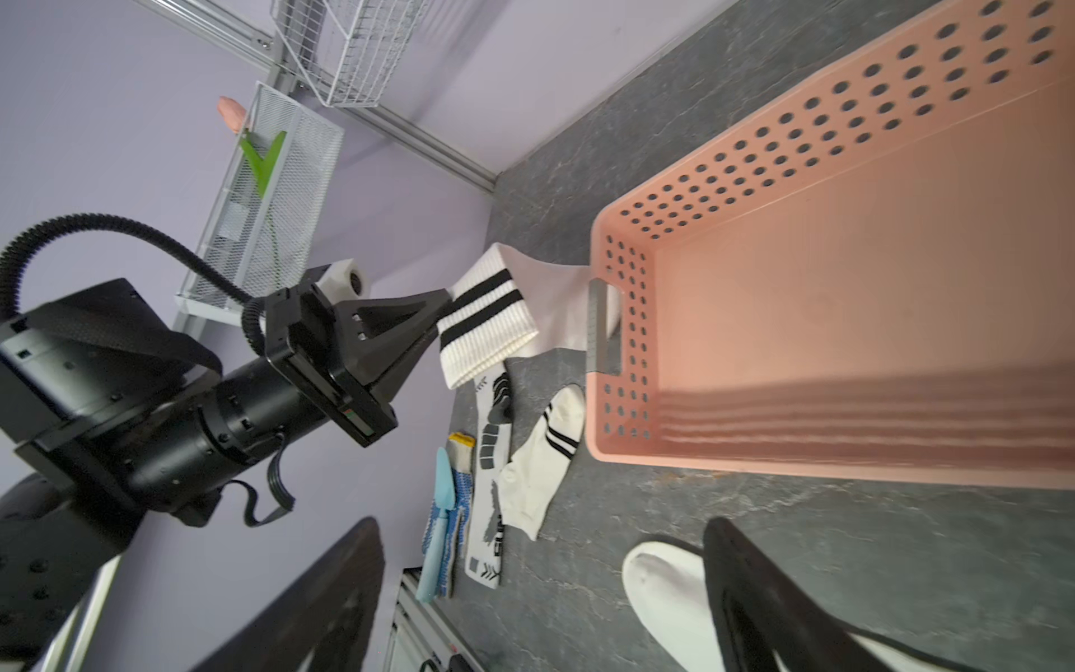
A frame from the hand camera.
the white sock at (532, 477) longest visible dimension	180 mm
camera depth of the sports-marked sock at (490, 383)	568 mm
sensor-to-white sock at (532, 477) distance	451 mm
